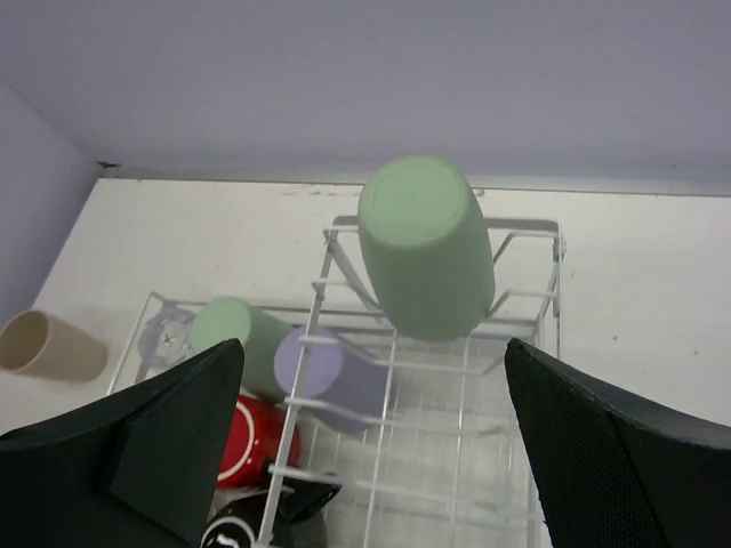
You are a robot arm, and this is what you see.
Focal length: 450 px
Prompt: need width of the pale green tumbler at pixel (x=423, y=231)
(Unit: mm)
Response: 60 millimetres

Prompt: Roughly how far is the tan cup at pixel (x=41, y=345) from the lavender tumbler at pixel (x=344, y=379) in the actual scene in mm?
Response: 446 millimetres

Prompt: What's the distance to the pale green tumbler at pixel (x=423, y=231) from the camera position in mm?
Response: 198 millimetres

Prompt: Please compute the straight-line distance between the pale green tumbler at pixel (x=423, y=231) and the red mug at pixel (x=257, y=422). (Unit: mm)
Response: 271 millimetres

